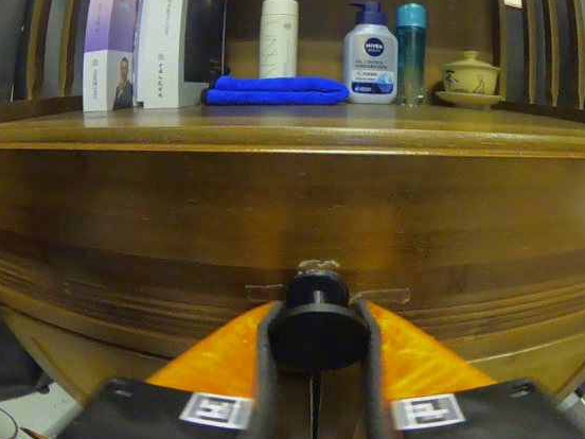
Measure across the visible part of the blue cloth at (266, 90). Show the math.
Actual size ≈ 12.8 cm
Endpoints: (208, 90), (347, 90)
Size in the image = 347 - 208 = 139 px
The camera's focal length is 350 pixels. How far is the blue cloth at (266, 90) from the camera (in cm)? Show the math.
Depth = focal length × actual size / size in the image = 350 × 12.8 / 139 = 32.2 cm
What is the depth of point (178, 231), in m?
0.136
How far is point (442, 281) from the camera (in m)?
0.145
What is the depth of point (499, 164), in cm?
13.4
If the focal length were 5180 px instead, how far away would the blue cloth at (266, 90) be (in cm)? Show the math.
Depth = focal length × actual size / size in the image = 5180 × 12.8 / 139 = 477.0 cm
